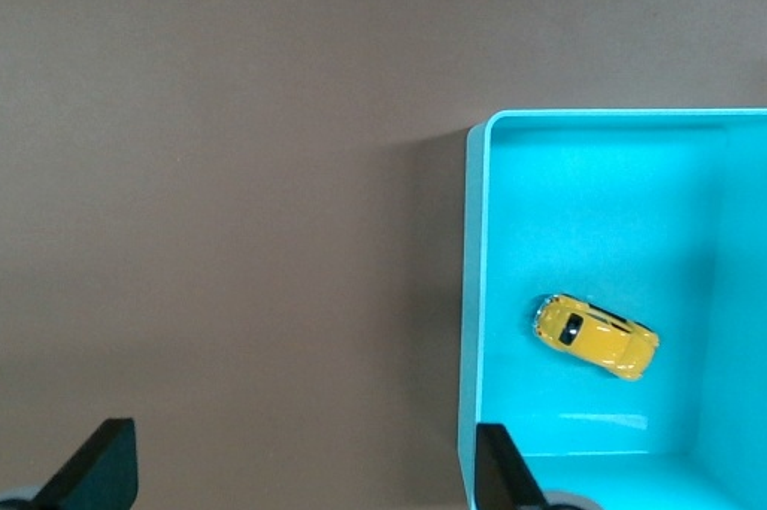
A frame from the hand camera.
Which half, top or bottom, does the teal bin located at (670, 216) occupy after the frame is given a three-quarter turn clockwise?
top
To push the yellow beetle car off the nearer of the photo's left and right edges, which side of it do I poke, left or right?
left
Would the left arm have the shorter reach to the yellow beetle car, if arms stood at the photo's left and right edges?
no
